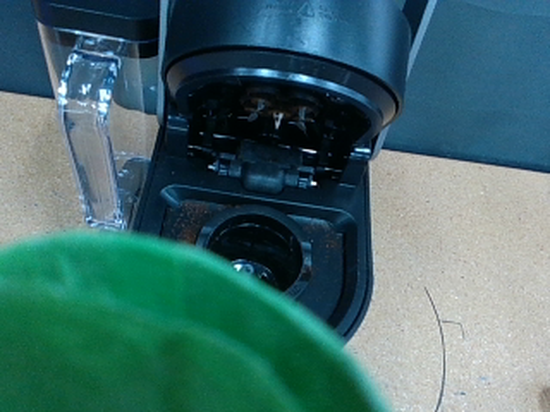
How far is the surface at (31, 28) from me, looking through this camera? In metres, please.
Maybe 0.573 m.
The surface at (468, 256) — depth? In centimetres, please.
61.4 cm or so.
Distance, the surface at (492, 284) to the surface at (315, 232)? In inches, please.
~15.5 in
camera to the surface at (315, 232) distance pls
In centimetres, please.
It's roughly 28.0 cm from the lens.
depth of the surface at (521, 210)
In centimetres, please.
It's about 66.9 cm away.
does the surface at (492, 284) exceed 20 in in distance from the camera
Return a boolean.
true
